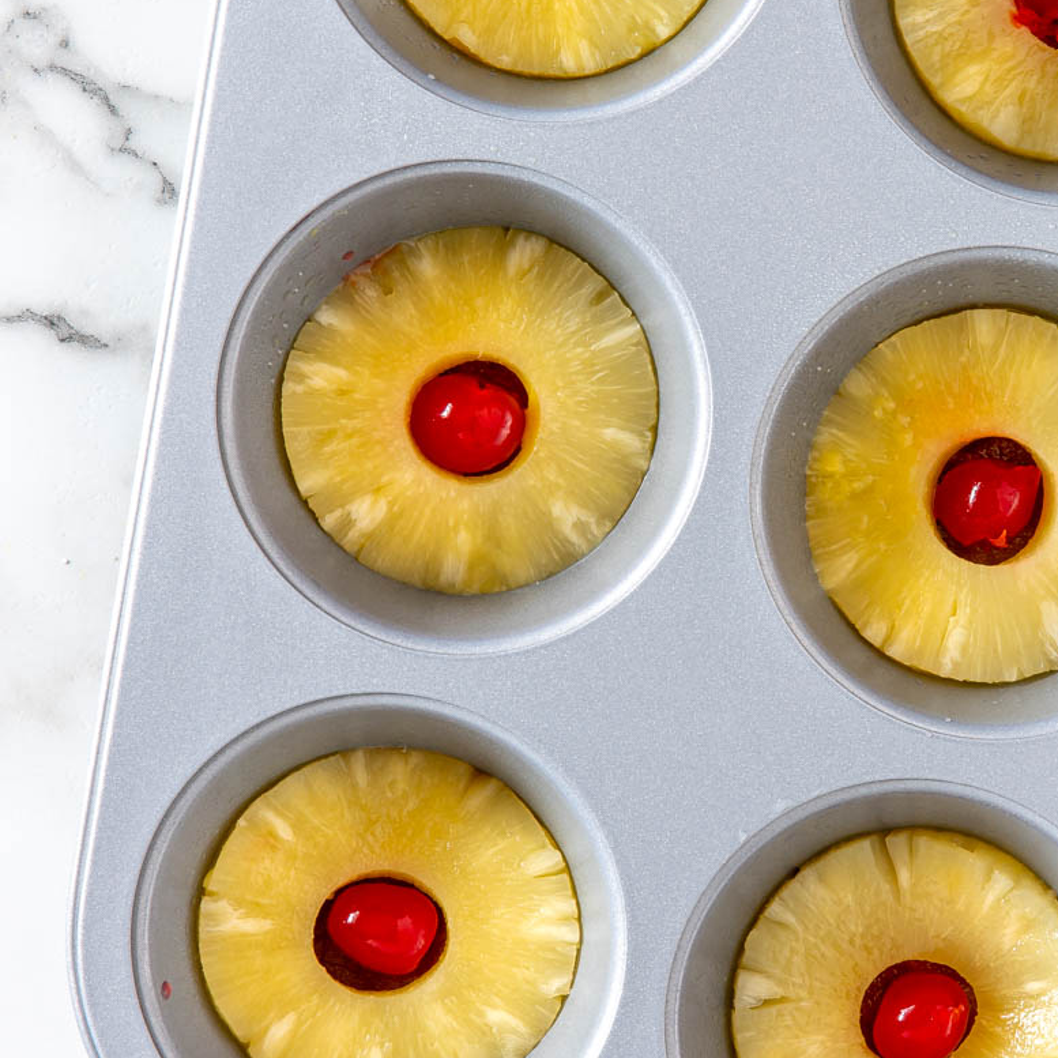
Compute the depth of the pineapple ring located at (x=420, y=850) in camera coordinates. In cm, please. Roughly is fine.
50
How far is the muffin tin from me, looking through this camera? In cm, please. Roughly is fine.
48
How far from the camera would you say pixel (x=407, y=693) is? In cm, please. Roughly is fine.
49
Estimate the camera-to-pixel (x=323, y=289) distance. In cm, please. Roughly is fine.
49
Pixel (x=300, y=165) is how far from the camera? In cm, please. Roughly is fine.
47
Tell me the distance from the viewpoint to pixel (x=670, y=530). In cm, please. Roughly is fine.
49
